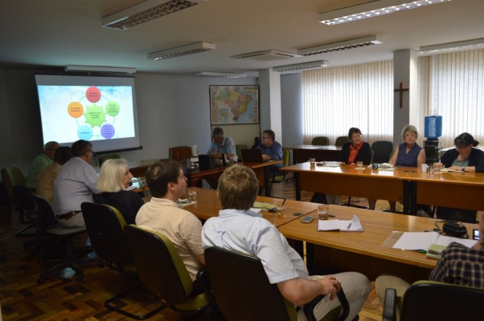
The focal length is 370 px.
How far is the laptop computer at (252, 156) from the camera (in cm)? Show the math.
Edge pixels: (241, 155), (262, 155)
Actual size ~ 34.2 cm
Size in pixels = 262 - 241 = 21 px
Depth = focal length * actual size / size in pixels = 370 * 34.2 / 21 = 602.6 cm
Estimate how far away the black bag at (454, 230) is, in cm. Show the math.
Edge pixels: (442, 227), (467, 231)
Actual size ~ 15.1 cm
Size in pixels = sqrt((467 - 442)**2 + (231 - 227)**2) = 25 px
Depth = focal length * actual size / size in pixels = 370 * 15.1 / 25 = 223.5 cm
